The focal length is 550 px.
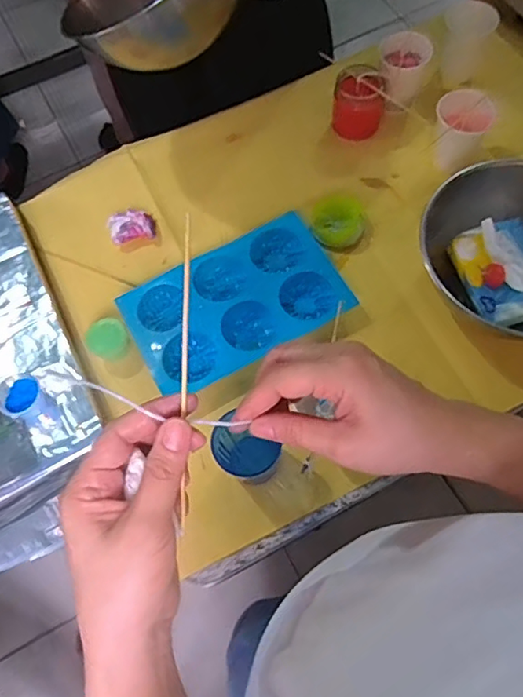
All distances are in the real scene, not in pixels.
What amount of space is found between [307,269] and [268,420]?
388mm

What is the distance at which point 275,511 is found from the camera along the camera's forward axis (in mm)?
613

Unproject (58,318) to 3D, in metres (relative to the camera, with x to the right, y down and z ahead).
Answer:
(-0.251, -0.037, 0.683)

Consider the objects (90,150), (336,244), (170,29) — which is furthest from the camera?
(90,150)

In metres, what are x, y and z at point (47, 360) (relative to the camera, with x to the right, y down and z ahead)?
(-0.253, 0.014, 0.654)

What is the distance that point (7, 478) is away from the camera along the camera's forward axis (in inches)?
24.23

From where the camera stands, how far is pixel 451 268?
695 mm

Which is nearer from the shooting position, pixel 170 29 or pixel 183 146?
pixel 170 29

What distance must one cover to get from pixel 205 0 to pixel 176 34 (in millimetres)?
47

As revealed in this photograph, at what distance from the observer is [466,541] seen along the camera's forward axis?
0.31m

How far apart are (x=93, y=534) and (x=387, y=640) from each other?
0.15 metres

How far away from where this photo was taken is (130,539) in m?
0.28

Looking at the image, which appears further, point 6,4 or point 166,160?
point 6,4

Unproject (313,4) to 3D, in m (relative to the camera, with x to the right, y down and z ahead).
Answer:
(0.079, -0.521, 0.836)

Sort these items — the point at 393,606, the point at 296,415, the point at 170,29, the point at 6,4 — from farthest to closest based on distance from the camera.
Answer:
the point at 6,4 > the point at 170,29 > the point at 296,415 > the point at 393,606

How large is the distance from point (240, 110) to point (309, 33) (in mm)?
164

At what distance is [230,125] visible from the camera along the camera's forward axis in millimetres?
838

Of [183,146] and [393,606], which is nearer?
[393,606]

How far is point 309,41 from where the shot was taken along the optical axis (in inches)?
34.23

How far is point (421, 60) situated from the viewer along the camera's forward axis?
2.537ft

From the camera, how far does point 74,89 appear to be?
1.69 meters

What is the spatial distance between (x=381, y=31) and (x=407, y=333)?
1506 millimetres

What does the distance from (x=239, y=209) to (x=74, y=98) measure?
3.888ft
